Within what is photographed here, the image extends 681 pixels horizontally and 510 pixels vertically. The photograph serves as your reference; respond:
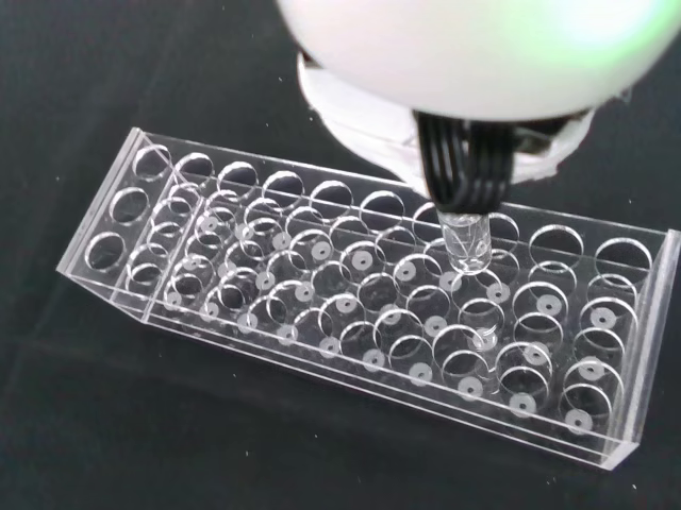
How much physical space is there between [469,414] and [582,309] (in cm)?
6.7

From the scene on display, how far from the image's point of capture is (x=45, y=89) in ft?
1.404

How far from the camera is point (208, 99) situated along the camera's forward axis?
39.4 cm

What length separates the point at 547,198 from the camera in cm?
31.9

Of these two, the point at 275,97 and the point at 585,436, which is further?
the point at 275,97

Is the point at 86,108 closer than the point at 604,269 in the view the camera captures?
No

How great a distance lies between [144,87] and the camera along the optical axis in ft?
1.341

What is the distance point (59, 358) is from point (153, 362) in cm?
5.4

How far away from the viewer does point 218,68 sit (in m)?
0.401

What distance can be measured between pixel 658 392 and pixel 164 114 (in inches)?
12.00

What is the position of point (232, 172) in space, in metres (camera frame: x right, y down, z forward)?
(-0.055, -0.042, 0.323)

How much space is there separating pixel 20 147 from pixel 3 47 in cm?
9.5

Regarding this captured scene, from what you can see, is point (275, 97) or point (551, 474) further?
point (275, 97)

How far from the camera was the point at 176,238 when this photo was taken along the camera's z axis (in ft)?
1.080

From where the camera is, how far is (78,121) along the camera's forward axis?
0.409 meters

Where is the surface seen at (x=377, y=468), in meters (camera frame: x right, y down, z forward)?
(0.015, 0.093, 0.286)

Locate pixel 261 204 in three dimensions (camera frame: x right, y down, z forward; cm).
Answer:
(-4.1, -2.6, 32.6)

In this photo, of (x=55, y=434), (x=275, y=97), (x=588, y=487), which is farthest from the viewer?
(x=275, y=97)

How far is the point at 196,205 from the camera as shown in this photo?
0.332 meters

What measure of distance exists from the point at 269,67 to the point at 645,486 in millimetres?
295

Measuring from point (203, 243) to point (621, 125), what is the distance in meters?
0.217

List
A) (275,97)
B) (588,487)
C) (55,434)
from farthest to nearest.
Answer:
(275,97) > (55,434) > (588,487)

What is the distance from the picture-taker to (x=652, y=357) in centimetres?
22.1
